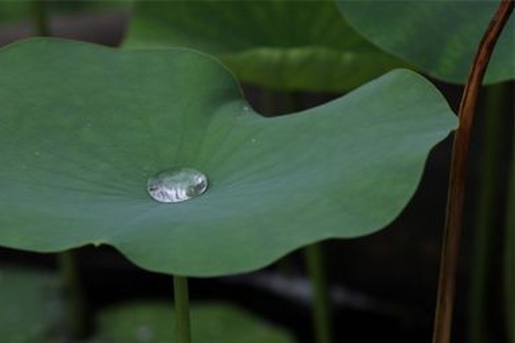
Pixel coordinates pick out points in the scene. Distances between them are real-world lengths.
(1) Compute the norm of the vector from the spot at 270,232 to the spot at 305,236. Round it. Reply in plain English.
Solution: The straight-line distance between the spot at 270,232 and the spot at 305,236 is 2cm.
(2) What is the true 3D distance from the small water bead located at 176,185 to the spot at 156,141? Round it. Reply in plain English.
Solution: distance from the small water bead located at 176,185 to the spot at 156,141 is roughly 5cm
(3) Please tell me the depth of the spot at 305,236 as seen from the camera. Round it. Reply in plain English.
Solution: The camera's distance to the spot at 305,236 comes out to 97cm.
